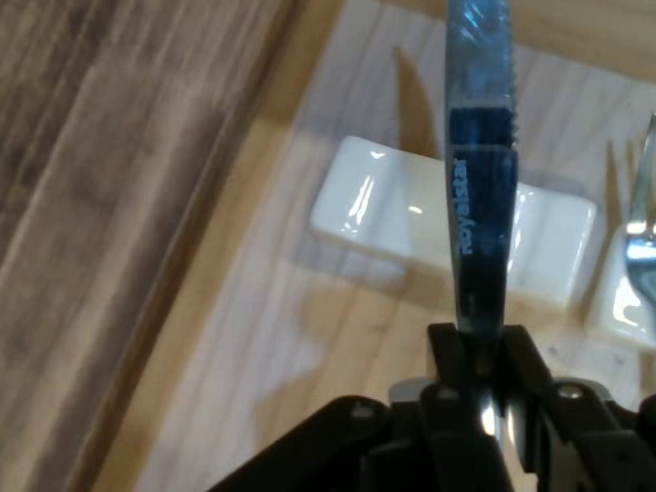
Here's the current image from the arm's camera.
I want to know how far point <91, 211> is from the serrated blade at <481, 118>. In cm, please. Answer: Looks like 13.2 cm.
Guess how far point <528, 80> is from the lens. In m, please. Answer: Depth: 0.319 m.
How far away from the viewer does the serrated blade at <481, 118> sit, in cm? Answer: Its depth is about 14.8 cm.
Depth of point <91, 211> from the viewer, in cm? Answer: About 23.4 cm.
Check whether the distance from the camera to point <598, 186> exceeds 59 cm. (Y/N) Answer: N
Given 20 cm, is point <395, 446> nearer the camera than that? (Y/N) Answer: Y
